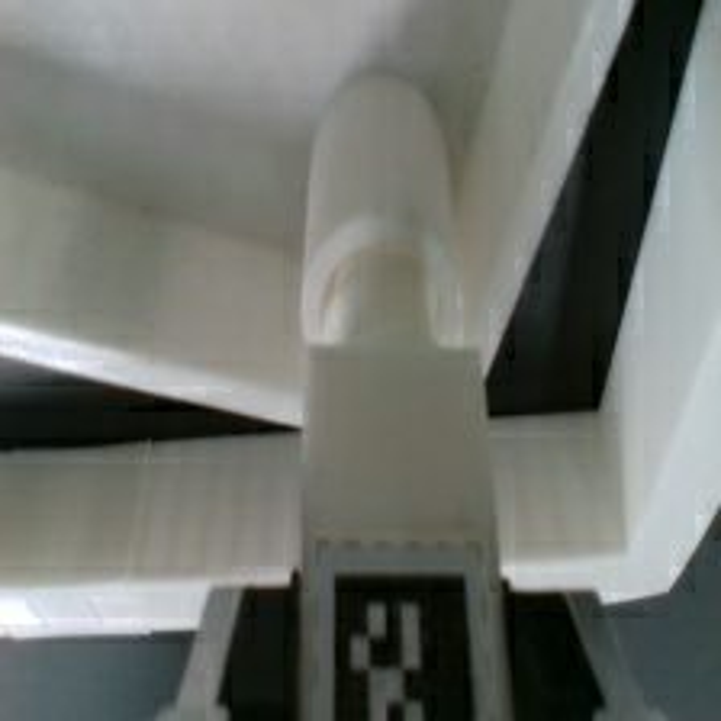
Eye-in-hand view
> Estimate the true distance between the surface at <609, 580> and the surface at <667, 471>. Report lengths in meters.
The distance from the surface at <609, 580> to the surface at <667, 471> is 0.035 m.
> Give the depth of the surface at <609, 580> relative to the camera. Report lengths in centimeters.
The surface at <609, 580> appears at a camera distance of 15.7 cm.
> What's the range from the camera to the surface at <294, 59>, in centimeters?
Seen from the camera, the surface at <294, 59> lies at a depth of 11.0 cm.
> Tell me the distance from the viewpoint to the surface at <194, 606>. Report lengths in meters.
The camera sees the surface at <194, 606> at a depth of 0.165 m.
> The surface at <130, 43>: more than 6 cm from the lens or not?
Yes
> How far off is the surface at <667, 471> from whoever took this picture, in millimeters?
The surface at <667, 471> sits 130 mm from the camera.
